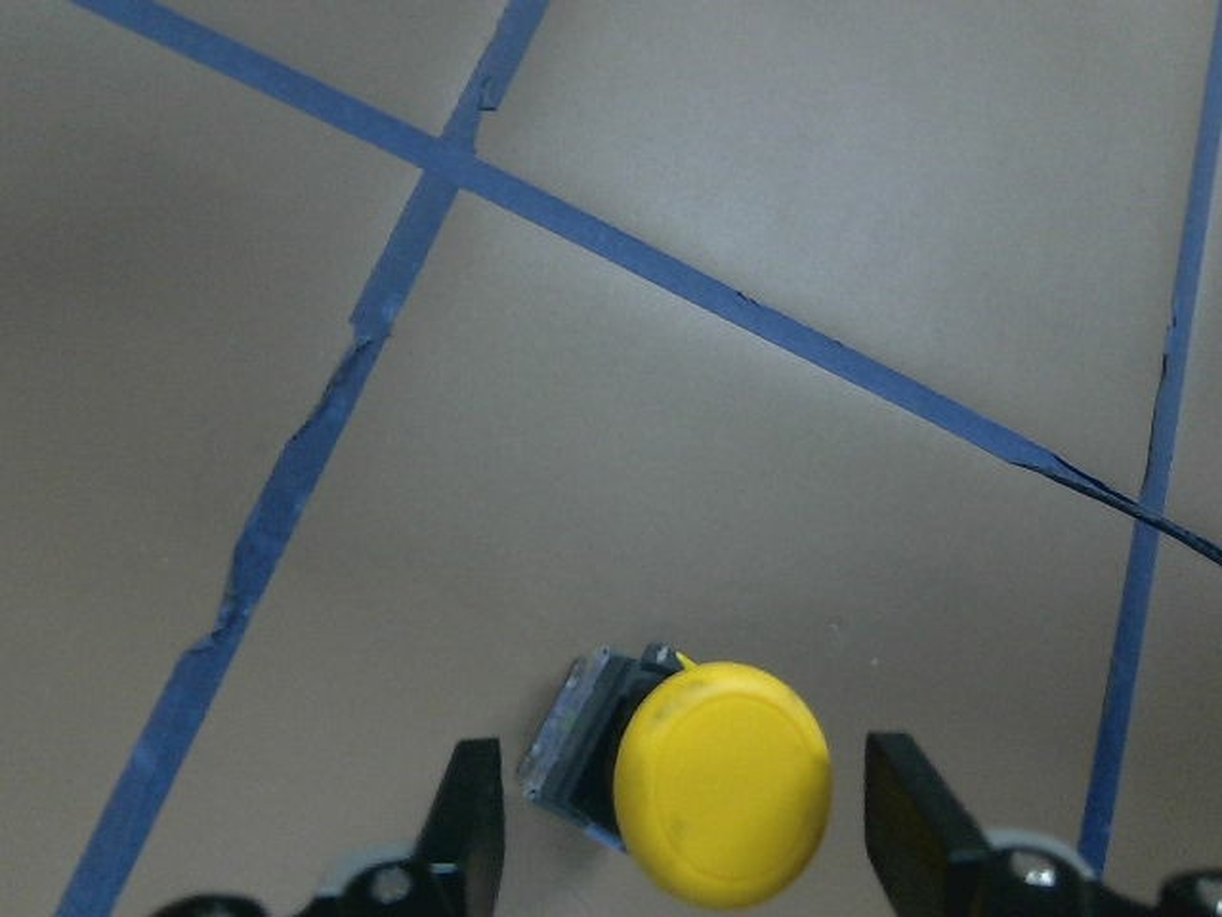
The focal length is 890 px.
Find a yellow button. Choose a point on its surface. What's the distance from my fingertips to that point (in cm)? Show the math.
Where the fingertips would meet: pixel (680, 781), depth ≈ 16.0 cm
Yellow button: pixel (722, 765), depth ≈ 14.4 cm
Ahead = object depth - fingertip depth = 14.4 - 16.0 = -1.6 cm
Right of the fingertips ≈ 0.5 cm
Down from the fingertips ≈ -0.9 cm
Straight-line distance = sqrt(ahead^2 + right^2 + down^2) = sqrt((-1.6)^2 + 0.5^2 + (-0.9)^2) = 1.9 cm
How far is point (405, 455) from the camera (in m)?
0.22
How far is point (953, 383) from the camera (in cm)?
27.6
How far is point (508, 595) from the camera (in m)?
0.22
